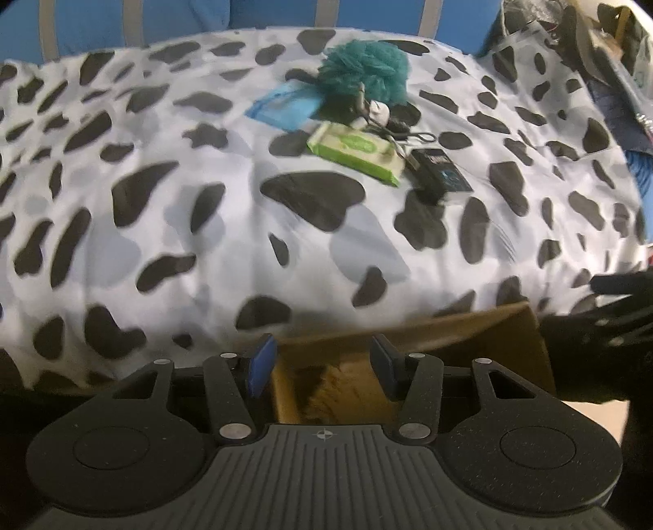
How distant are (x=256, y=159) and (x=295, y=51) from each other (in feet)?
1.021

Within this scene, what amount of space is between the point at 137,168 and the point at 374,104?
29.5 centimetres

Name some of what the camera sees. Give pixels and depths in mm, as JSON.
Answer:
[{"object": "teal fluffy pom-pom", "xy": [367, 71], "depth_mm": 323}, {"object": "green wipes pack", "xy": [352, 150], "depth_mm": 314}, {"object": "blue pouch", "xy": [282, 108], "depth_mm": 350}, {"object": "open cardboard box", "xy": [489, 330], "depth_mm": 304}, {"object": "cow-print bedspread", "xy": [163, 203], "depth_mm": 265}, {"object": "black booklet", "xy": [442, 171], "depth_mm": 303}]

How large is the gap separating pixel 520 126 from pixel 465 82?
5.35 inches

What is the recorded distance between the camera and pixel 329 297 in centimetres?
27.4

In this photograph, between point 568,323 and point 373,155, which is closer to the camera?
point 373,155

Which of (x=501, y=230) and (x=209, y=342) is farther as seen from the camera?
(x=501, y=230)

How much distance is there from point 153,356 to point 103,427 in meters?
0.255

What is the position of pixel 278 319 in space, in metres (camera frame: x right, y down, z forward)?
(-0.040, 0.043, 0.264)

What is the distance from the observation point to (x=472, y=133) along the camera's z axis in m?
0.369

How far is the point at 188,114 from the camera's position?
0.329 metres

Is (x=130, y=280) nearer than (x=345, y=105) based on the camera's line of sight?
Yes

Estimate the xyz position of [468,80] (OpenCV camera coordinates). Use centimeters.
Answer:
(27.9, -36.9, 45.0)

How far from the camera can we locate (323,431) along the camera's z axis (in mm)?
61

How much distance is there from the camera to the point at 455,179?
11.91 inches

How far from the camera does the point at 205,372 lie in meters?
0.086

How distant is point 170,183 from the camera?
0.901ft

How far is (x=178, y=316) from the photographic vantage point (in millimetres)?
249
